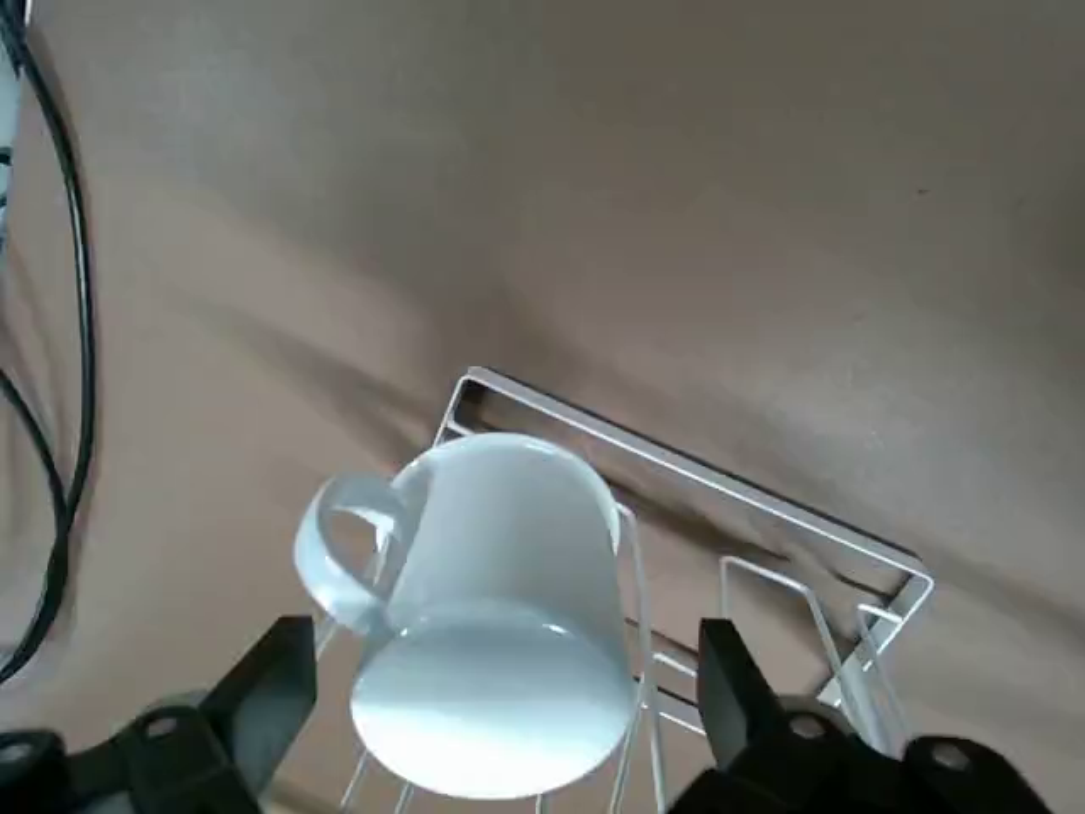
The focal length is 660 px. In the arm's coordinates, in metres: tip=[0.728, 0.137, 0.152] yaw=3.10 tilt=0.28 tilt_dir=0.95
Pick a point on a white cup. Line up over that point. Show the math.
White cup: pixel (490, 628)
Spot straight below the gripper: (510, 629)
Error right in the image ≈ -0.003 m
Error up in the image ≈ 0.007 m
Image right, in the arm's axes = (cos(yaw), sin(yaw)) = (cos(3.10), sin(3.10)) = (-0.999, 0.042)
Image up, in the arm's axes = (-sin(yaw), cos(yaw)) = (-0.042, -0.999)
Move = error right × image right + error up × image up = -0.003 × (-0.999, 0.042) + 0.007 × (-0.042, -0.999) = (0.003, -0.007) m
Target = tip + move = (0.728, 0.137) + (0.003, -0.007) = (0.731, 0.130) m
Distance to move = √(0.003² + (-0.007)²) = 0.008 m
Lined up before moving (within 0.02 m)? 0.008 < 0.02, so yes
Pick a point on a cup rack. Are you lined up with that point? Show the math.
Cup rack: pixel (785, 507)
Spot straight below the gripper: (510, 629)
Error right in the image ≈ 0.092 m
Error up in the image ≈ -0.042 m (measured in the arm's xy plane; from this camera angle, the point appears above the landing spot)
Image right, in the arm's axes = (cos(yaw), sin(yaw)) = (cos(3.10), sin(3.10)) = (-0.999, 0.042)
Image up, in the arm's axes = (-sin(yaw), cos(yaw)) = (-0.042, -0.999)
Move = error right × image right + error up × image up = 0.092 × (-0.999, 0.042) + (-0.042) × (-0.042, -0.999) = (-0.090, 0.046) m
Target = tip + move = (0.728, 0.137) + (-0.090, 0.046) = (0.638, 0.183) m
Distance to move = √((-0.090)² + 0.046²) = 0.101 m
Lined up (within 0.02 m)? 0.101 ≥ 0.02, so no
